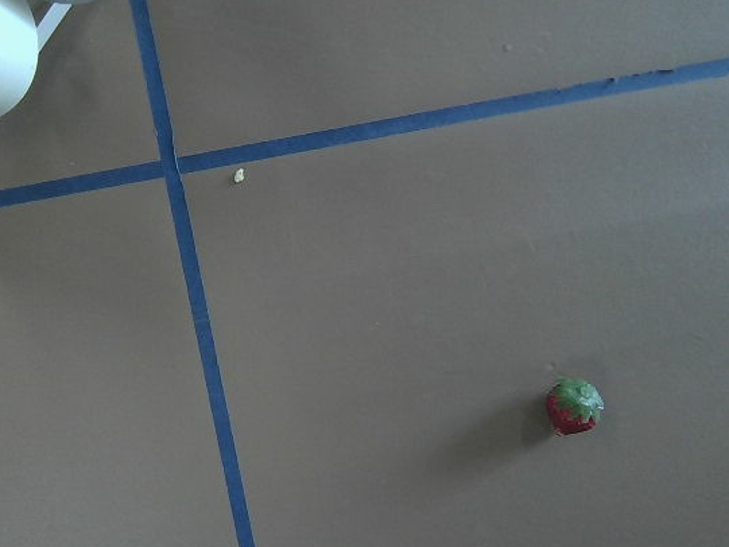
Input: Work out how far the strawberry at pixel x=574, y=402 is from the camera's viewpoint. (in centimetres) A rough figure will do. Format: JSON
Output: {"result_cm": 36}
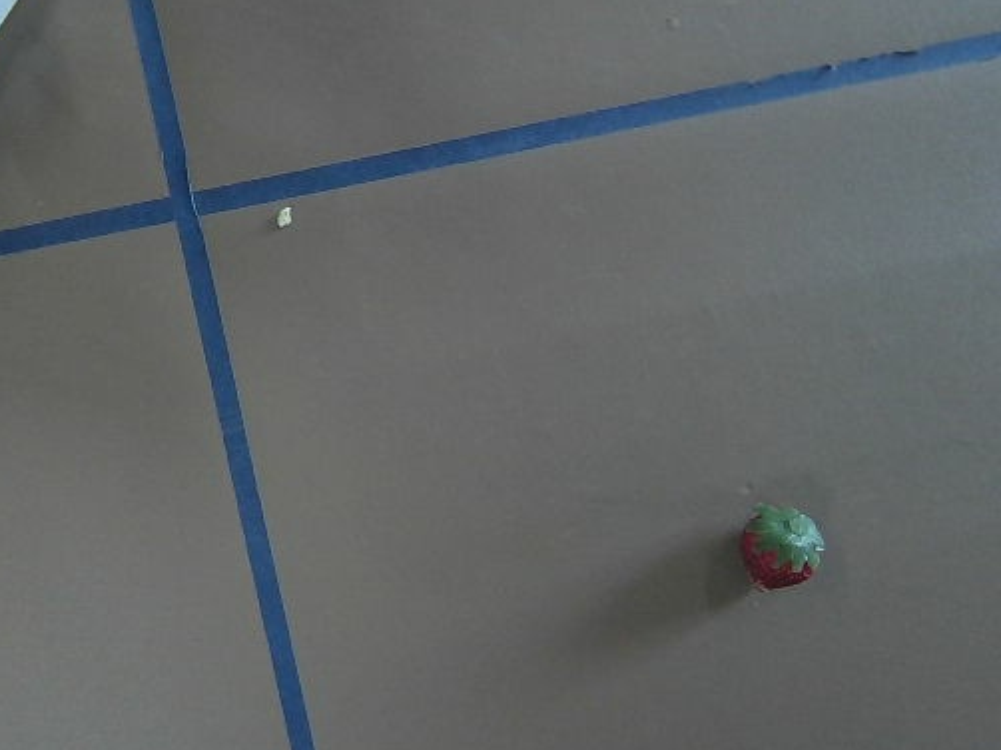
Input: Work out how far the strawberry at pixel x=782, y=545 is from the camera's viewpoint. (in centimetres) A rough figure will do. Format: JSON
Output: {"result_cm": 36}
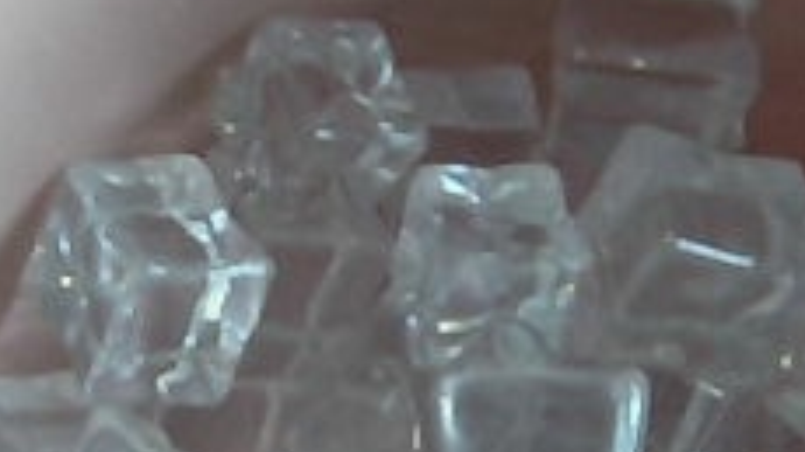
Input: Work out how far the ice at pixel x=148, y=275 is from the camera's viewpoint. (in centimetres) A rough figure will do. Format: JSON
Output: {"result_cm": 19}
